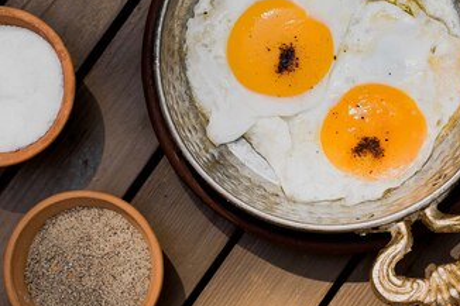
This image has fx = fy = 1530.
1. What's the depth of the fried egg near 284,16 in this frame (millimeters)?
606 mm
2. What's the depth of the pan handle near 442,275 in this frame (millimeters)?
561 mm
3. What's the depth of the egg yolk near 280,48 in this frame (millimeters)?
606 mm
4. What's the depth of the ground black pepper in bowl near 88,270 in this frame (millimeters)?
633 mm
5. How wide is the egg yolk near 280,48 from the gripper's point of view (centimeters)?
3.8 cm
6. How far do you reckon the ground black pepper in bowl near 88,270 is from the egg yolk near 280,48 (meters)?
0.125 m
